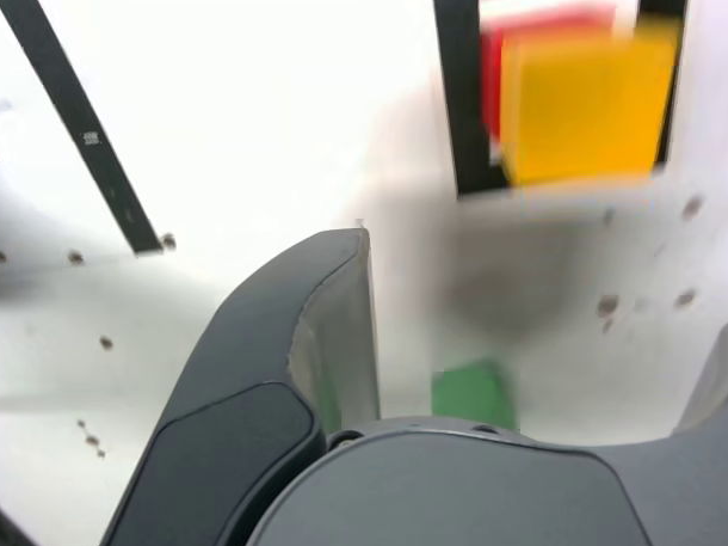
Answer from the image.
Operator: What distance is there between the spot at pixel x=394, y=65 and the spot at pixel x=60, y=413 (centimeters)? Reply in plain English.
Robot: Between the spot at pixel x=394, y=65 and the spot at pixel x=60, y=413, the distance is 36.0 cm.
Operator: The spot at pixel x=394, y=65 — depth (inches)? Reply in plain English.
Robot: Along the camera's viewing axis, the spot at pixel x=394, y=65 is 8.1 in out.
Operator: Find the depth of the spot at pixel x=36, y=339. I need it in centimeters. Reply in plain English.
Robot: Along the camera's viewing axis, the spot at pixel x=36, y=339 is 32.2 cm out.
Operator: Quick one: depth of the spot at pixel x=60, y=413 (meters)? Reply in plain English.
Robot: The estimated depth of the spot at pixel x=60, y=413 from the camera is 0.363 m.
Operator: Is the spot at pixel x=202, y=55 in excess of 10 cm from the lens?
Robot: Yes
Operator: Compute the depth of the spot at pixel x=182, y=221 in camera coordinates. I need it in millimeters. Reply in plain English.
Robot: Looking through the camera, the spot at pixel x=182, y=221 is about 259 mm away.
